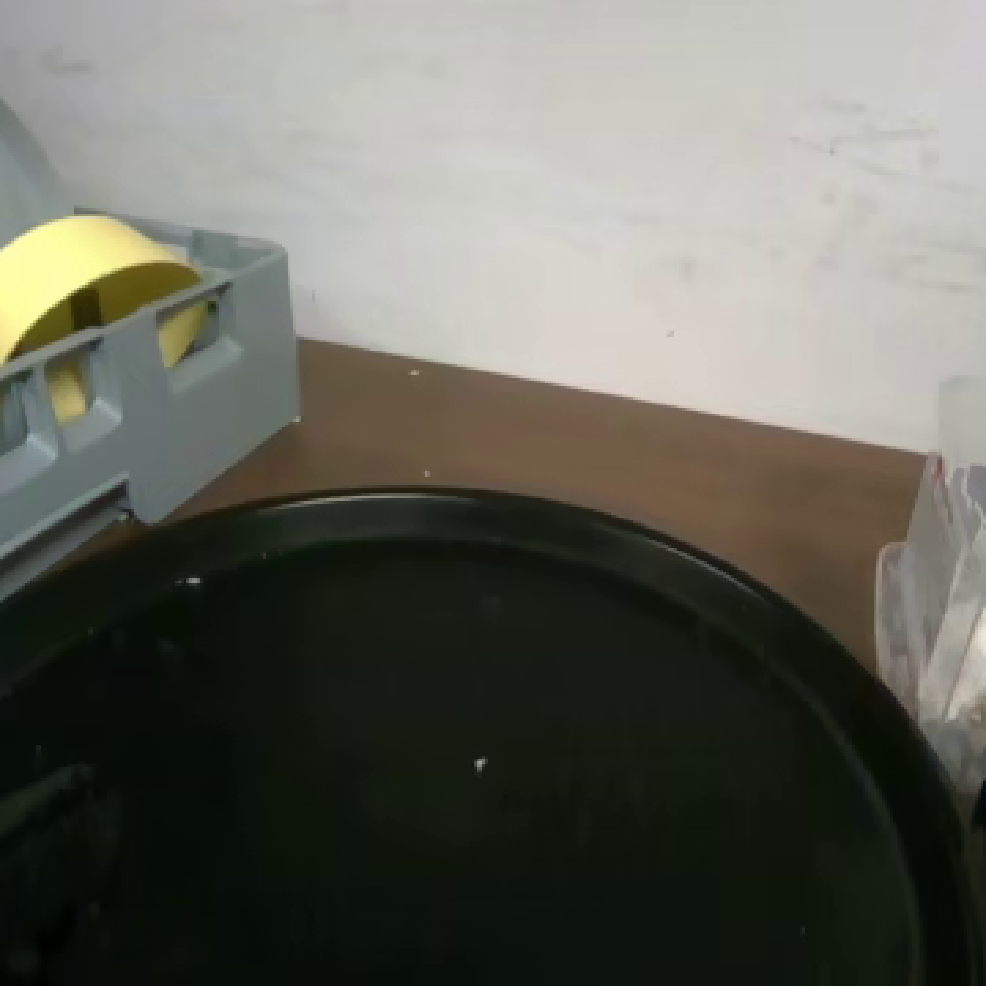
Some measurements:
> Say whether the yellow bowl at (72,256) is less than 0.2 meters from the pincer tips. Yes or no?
No
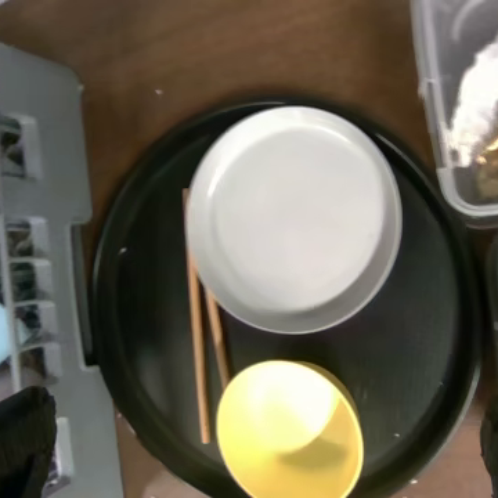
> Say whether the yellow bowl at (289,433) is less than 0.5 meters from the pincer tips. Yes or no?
Yes
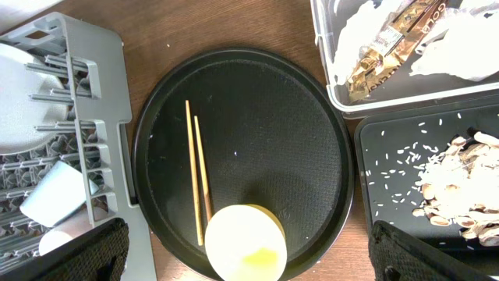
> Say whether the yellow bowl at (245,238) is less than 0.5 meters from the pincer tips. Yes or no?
Yes
